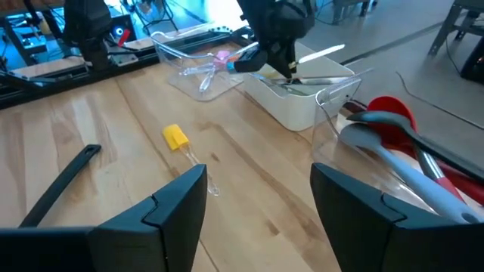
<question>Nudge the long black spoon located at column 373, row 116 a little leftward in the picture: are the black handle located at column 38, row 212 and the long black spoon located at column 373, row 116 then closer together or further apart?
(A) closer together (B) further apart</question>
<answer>A</answer>
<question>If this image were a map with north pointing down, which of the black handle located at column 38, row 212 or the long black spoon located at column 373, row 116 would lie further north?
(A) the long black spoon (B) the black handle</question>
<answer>B</answer>
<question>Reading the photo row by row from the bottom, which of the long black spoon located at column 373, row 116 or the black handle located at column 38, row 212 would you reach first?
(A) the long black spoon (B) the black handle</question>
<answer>B</answer>
